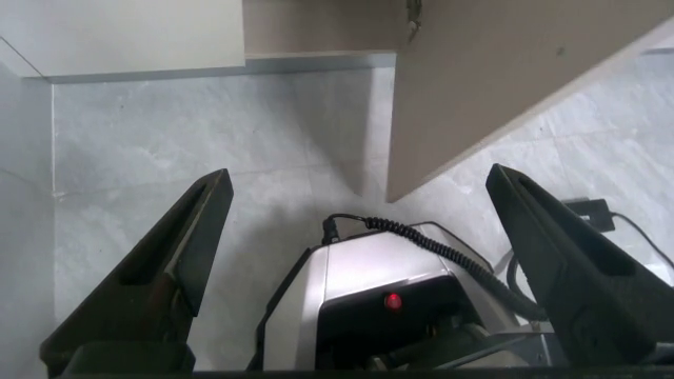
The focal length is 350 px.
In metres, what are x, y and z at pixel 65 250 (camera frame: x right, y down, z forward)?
(-0.539, 0.110, 0.681)

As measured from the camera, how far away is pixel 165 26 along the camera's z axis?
0.607 meters

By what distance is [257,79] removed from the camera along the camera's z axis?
879 mm

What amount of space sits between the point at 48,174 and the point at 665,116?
185.5cm

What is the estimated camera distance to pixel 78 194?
713 mm

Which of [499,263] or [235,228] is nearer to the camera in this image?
[235,228]

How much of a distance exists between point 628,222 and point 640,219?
6.4cm

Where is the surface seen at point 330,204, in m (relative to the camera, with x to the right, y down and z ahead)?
(-0.013, 0.024, 0.845)

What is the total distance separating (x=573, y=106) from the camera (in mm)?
1112

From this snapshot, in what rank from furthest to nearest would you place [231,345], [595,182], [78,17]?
[595,182] > [231,345] > [78,17]

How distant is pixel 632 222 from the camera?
1045 millimetres

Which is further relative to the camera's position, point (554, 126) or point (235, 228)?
point (554, 126)

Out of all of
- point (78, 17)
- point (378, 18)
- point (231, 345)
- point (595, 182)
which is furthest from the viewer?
point (595, 182)

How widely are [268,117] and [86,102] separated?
0.402m

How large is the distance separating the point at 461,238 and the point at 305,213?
1.370 feet

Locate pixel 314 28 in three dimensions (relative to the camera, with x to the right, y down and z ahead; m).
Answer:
(-0.048, -0.378, 0.778)

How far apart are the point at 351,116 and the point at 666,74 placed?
1257 millimetres

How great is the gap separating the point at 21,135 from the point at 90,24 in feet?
0.835

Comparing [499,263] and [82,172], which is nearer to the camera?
[82,172]

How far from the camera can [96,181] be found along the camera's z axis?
2.391 feet

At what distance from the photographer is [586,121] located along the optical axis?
111.3cm

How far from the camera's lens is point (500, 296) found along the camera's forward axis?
0.557 m

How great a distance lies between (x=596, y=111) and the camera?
1.136 metres
